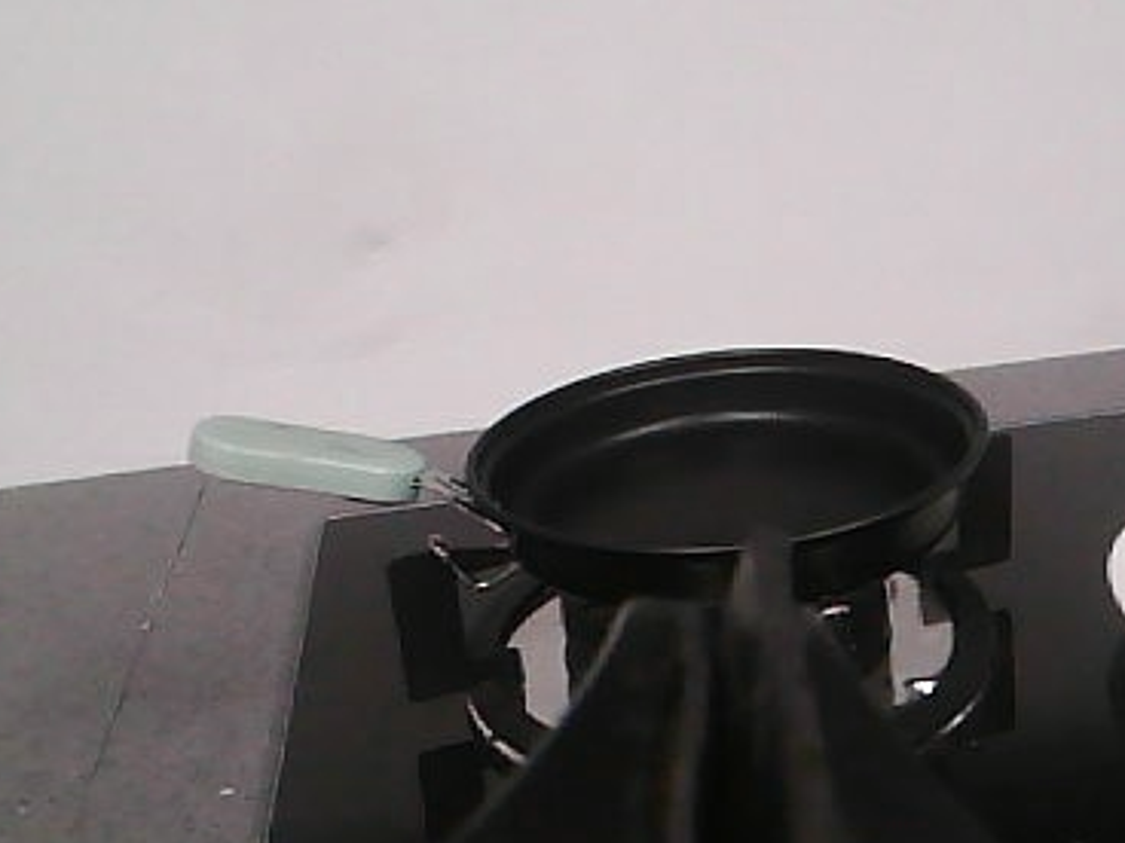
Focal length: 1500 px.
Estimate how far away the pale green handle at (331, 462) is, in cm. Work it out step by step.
Physical size ≈ 6.9 cm
Edge pixels: (190, 441), (435, 479)
Apparent size = √((435 - 190)² + (479 - 441)²) = 248 px
Depth = focal length × physical size / apparent size = 1500 × 6.9 / 248 = 41.7 cm
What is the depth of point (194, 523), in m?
0.668
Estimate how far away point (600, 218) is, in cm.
73.6
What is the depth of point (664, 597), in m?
0.416
